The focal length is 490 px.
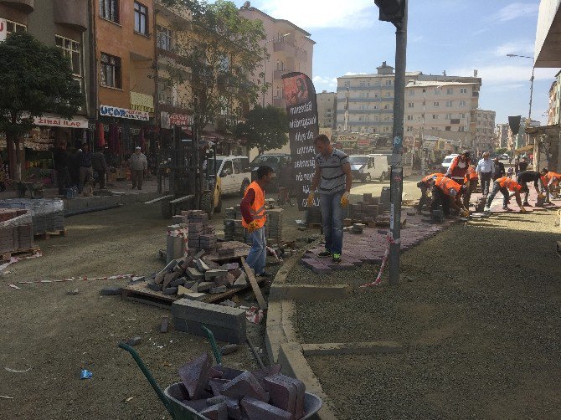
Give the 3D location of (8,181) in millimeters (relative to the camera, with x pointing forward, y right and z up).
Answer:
(17000, -9408, 971)

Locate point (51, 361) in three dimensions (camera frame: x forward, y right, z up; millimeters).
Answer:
(4410, -2057, -1358)

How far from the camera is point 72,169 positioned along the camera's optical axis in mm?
17922

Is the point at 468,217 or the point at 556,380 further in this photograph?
the point at 468,217

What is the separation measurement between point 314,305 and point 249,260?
178 centimetres

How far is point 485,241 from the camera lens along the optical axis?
31.0 feet

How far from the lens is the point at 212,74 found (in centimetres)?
2623

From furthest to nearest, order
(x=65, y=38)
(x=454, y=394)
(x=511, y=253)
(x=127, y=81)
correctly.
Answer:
(x=127, y=81)
(x=65, y=38)
(x=511, y=253)
(x=454, y=394)

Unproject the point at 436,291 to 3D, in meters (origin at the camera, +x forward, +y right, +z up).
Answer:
(5.86, 1.86, -0.97)

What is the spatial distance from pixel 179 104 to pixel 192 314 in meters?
28.4

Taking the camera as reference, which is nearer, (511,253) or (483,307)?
(483,307)

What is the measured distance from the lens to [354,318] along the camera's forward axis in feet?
16.4

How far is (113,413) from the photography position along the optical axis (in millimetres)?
3537

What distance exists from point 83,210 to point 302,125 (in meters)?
7.58

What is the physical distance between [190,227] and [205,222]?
2.01 feet

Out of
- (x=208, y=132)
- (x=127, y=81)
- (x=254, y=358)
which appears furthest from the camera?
(x=208, y=132)

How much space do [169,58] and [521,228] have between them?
78.1 ft

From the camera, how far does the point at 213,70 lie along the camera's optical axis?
26.8 meters

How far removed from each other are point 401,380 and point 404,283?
280cm

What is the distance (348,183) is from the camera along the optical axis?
23.6 ft

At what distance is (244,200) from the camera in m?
6.70

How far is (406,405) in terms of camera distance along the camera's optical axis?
128 inches
